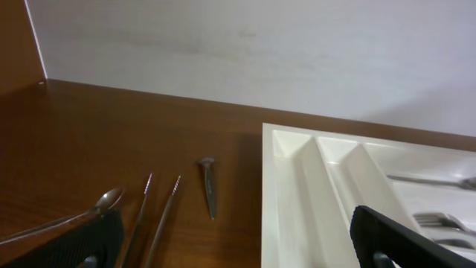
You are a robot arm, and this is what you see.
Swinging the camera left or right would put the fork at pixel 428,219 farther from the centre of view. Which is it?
left
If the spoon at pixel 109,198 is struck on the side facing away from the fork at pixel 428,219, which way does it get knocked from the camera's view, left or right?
right
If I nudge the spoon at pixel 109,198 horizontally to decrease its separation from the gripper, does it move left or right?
right
